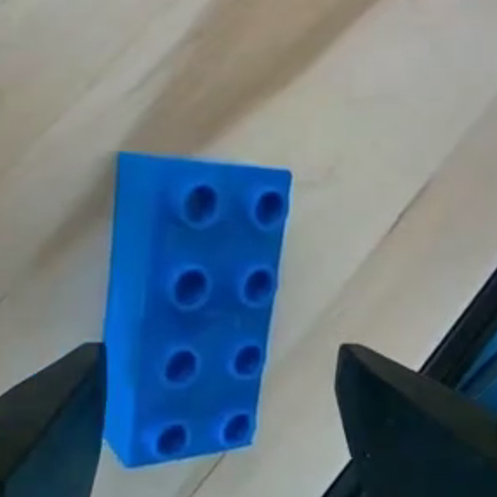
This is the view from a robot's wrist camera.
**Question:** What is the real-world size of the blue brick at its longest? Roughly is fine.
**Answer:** 6 cm

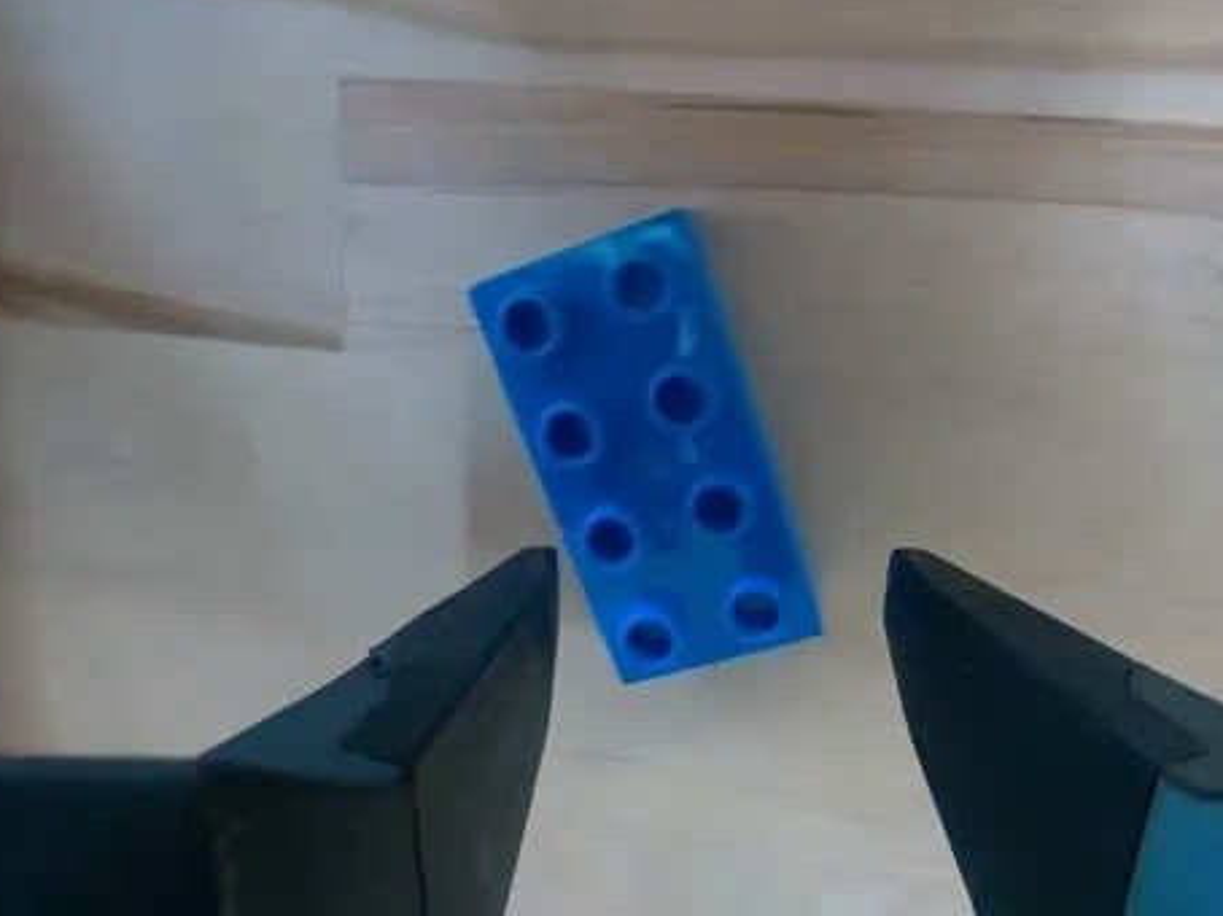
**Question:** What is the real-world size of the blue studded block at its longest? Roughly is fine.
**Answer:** 6 cm

